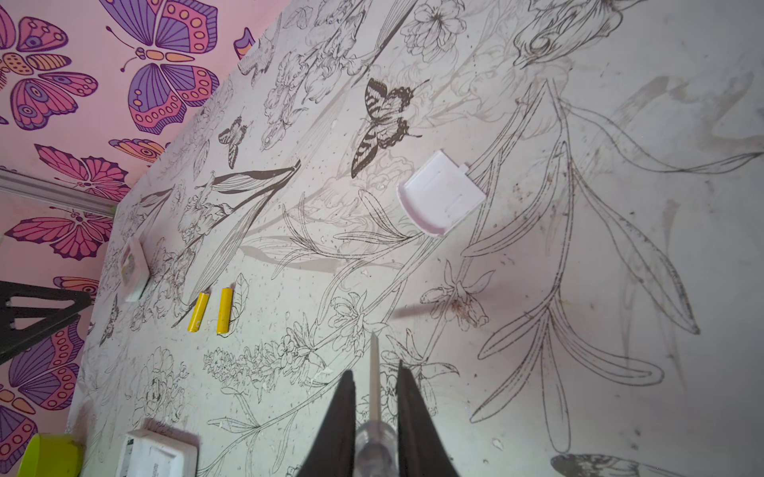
Quick one: depth of the desk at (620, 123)? I need it in inches. Round it. Answer in JSON.
=> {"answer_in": 5}
how wide is the loose cover, more than 0.9 inches? Answer in JSON.
=> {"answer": true}
